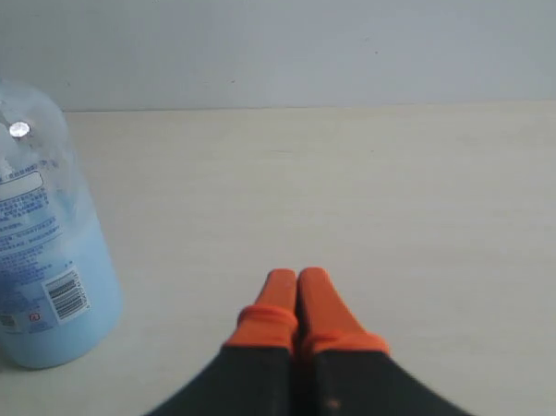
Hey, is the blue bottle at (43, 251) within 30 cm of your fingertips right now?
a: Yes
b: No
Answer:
a
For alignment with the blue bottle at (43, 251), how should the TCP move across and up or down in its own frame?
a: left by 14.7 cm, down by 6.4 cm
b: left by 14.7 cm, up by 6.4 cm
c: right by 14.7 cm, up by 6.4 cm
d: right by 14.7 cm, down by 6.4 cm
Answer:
a
